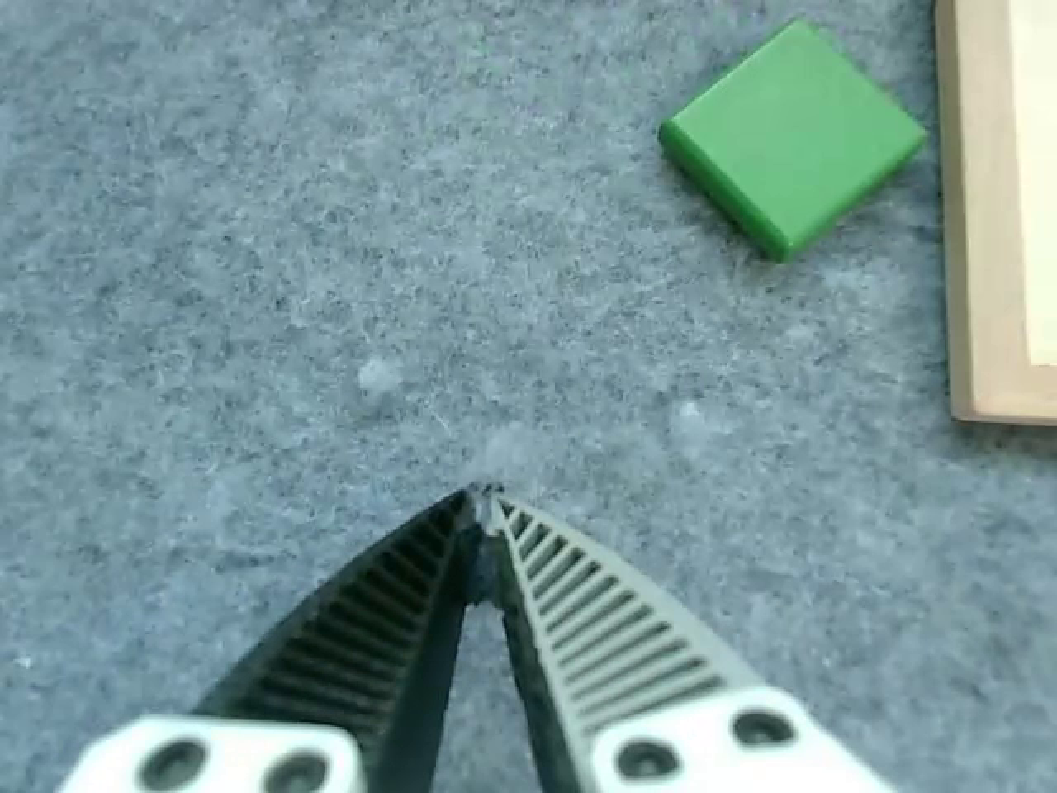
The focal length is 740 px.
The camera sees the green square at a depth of 5 inches.
